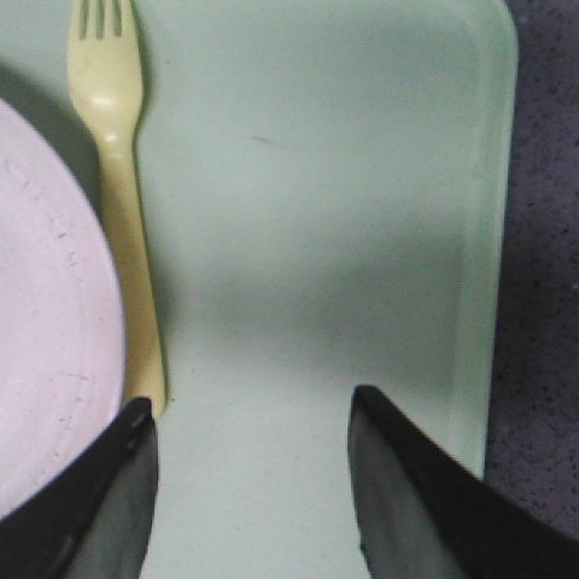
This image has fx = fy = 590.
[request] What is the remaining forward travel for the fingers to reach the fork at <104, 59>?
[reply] 4.8 inches along the approach axis.
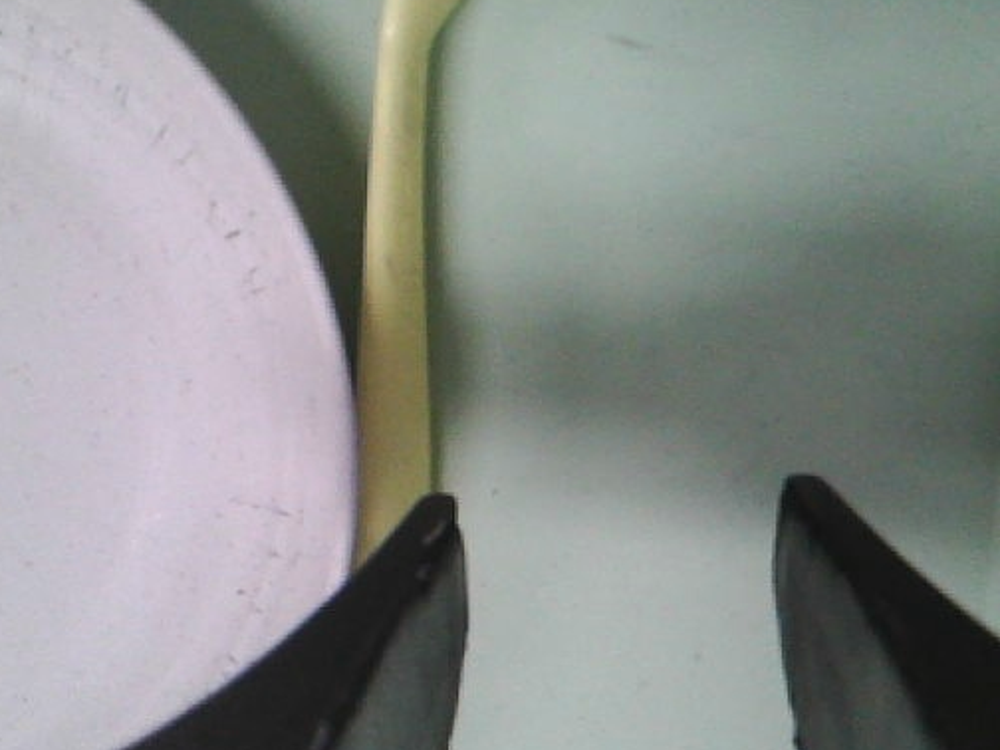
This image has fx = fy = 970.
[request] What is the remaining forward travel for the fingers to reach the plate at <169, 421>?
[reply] 2.4 inches along the approach axis.
